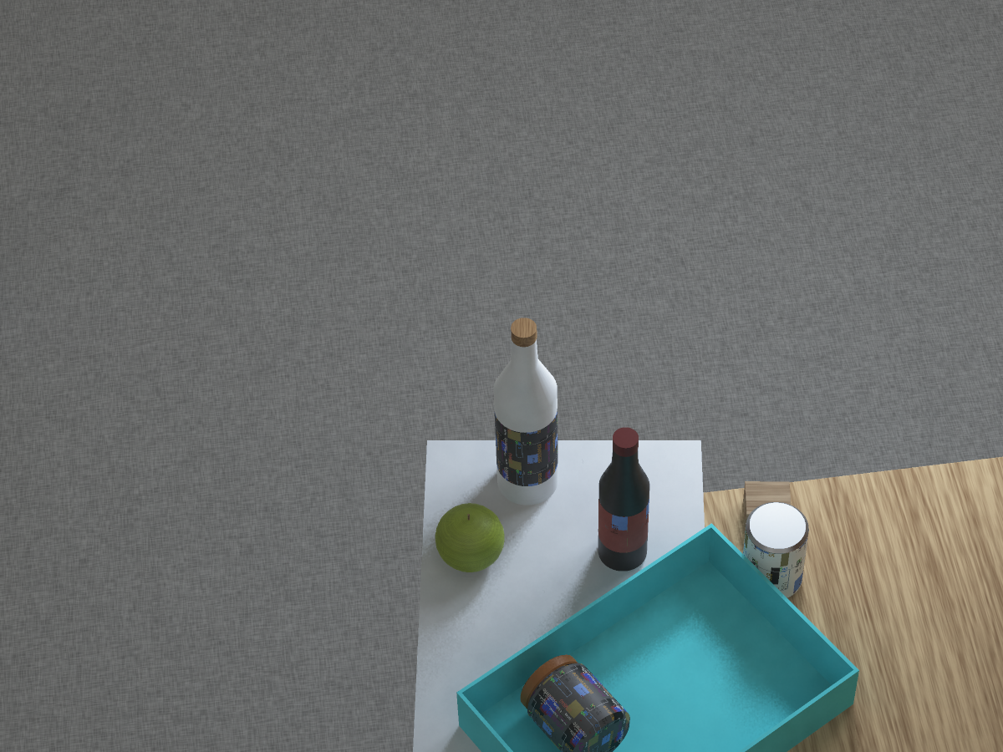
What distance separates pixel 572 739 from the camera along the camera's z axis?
8.983ft

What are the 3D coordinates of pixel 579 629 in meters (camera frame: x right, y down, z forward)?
(0.092, 0.298, 2.862)

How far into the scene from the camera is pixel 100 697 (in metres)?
3.879

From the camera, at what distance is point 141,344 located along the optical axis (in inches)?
170.36

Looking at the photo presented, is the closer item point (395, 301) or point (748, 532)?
point (748, 532)

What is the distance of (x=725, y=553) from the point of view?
114.65 inches

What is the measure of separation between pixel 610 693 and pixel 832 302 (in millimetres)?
1710

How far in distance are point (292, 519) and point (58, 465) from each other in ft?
1.391

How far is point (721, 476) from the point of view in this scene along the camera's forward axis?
411.9 centimetres

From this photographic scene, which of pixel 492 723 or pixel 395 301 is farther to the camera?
pixel 395 301

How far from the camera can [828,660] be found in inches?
111.22

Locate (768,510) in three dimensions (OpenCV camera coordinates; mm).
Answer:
(316, 159, 2880)

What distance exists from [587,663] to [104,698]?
4.099 ft

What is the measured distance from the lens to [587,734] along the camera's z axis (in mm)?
2730

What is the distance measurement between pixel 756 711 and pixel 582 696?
22.2 cm

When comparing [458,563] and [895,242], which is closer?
[458,563]

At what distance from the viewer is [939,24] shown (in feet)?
15.697
